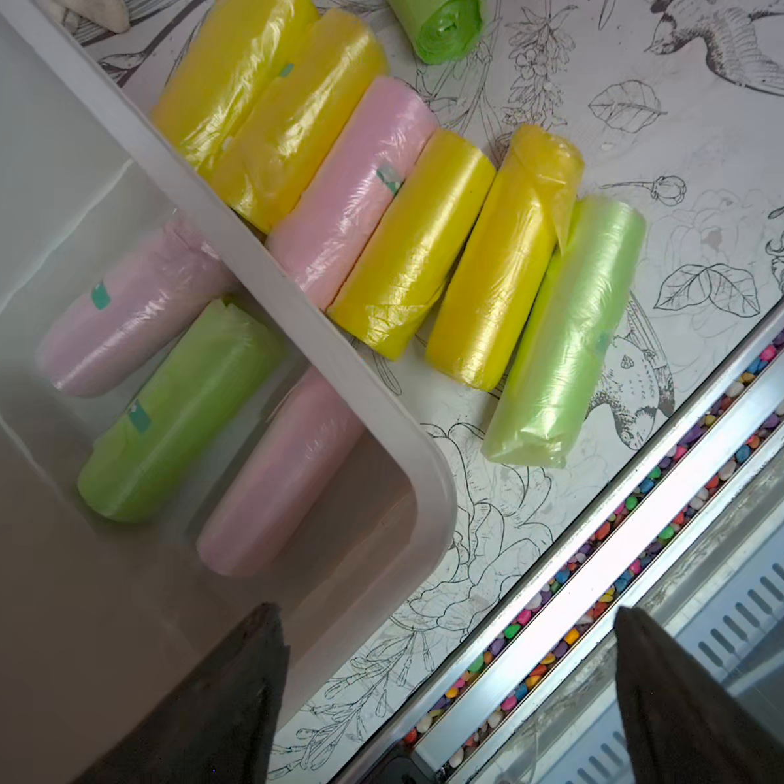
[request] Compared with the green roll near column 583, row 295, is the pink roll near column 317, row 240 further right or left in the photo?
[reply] Left
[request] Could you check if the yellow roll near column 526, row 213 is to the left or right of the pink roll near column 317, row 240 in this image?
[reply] Right
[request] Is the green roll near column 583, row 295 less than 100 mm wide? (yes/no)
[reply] Yes
